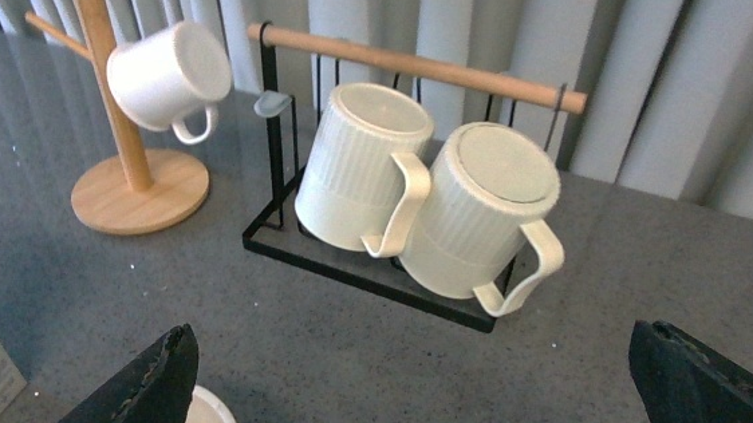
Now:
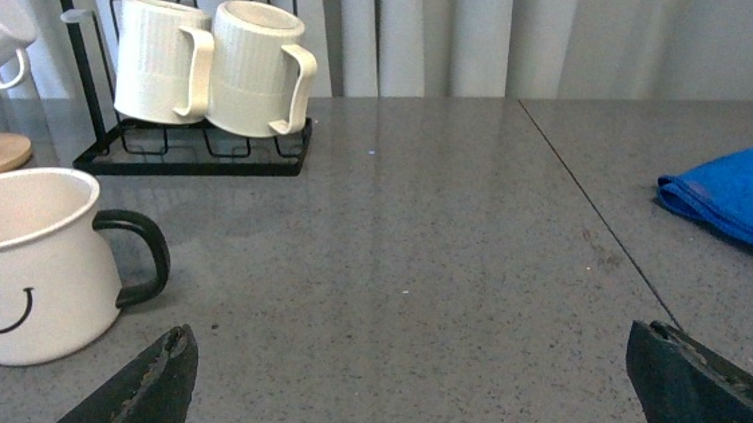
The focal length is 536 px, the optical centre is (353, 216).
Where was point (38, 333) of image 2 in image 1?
out of view
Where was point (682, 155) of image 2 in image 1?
out of view
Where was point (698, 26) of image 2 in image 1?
out of view
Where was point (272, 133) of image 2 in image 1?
[473, 299]
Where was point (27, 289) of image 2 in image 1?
out of view
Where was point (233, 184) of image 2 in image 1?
[409, 325]
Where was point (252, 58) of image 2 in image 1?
[476, 229]
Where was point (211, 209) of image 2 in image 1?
[375, 372]
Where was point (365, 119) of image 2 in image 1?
[591, 232]
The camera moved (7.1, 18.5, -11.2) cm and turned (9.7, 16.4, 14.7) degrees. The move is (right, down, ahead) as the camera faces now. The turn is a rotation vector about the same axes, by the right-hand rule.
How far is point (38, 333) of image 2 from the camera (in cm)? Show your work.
Match in image 1: out of view, so can't triangulate
Estimated depth: about 29.0 cm
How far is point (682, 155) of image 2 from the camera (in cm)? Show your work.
Match in image 1: out of view, so can't triangulate
Estimated depth: about 55.6 cm
